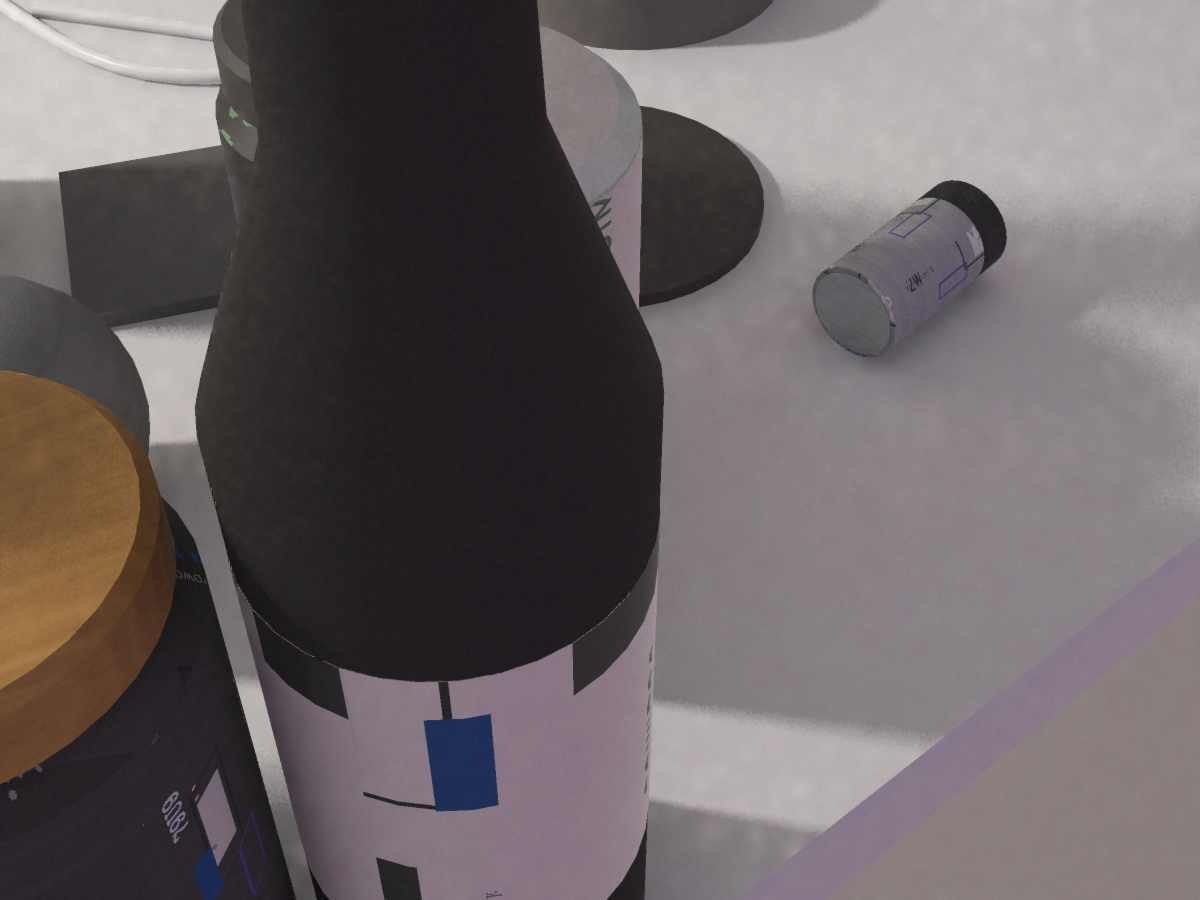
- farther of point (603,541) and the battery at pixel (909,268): the battery at pixel (909,268)
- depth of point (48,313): 33.3 centimeters
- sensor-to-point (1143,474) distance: 38.5 centimeters
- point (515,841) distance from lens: 23.3 centimeters
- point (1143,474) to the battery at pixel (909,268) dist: 7.5 centimeters
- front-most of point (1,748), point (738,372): point (1,748)
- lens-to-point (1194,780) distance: 142.1 centimeters
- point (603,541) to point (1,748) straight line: 7.4 centimeters
